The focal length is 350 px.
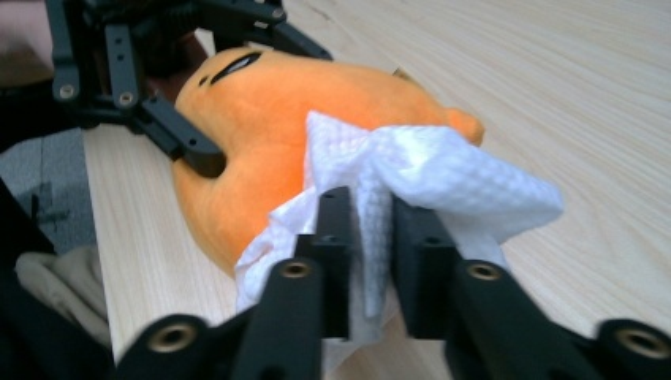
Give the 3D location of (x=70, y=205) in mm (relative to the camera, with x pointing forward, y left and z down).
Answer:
(1139, 884, 51)

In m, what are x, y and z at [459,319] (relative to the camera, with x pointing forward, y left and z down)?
(0.062, -0.023, 0.024)

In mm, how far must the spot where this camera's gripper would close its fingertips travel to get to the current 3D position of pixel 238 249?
46

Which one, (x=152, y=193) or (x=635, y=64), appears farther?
(x=635, y=64)

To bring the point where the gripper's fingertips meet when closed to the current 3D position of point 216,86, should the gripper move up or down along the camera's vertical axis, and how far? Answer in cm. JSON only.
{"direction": "up", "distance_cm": 5.1}

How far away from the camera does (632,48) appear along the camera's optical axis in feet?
0.888

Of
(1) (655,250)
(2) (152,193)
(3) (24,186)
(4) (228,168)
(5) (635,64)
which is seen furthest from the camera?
(3) (24,186)

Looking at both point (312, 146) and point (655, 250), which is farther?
point (655, 250)

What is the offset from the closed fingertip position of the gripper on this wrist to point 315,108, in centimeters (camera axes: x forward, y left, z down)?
(2.2, 1.6, -3.8)

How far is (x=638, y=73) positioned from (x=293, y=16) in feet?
1.035

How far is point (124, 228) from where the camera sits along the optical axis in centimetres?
22.0

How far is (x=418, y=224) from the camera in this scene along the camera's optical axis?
0.254ft

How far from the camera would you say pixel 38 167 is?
4.219ft

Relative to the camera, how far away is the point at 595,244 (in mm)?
175

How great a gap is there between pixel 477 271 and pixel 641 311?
146 mm

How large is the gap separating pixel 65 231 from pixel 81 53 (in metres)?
1.171

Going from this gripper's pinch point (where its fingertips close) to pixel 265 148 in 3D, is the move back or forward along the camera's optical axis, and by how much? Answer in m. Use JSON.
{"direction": "forward", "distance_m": 0.025}

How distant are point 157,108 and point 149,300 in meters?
0.105

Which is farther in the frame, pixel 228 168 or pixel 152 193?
pixel 152 193

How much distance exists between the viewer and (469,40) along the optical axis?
12.03 inches

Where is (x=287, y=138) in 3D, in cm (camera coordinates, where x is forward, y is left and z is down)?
(13.6, 1.9, -2.0)

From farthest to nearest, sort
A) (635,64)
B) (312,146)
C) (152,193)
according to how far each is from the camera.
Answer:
(635,64), (152,193), (312,146)

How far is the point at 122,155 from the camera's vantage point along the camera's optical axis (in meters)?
0.266

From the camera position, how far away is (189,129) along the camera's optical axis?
0.147 metres

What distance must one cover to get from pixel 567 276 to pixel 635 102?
0.502 feet

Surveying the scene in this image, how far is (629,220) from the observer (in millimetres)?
181

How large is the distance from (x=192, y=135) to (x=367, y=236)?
0.317 feet
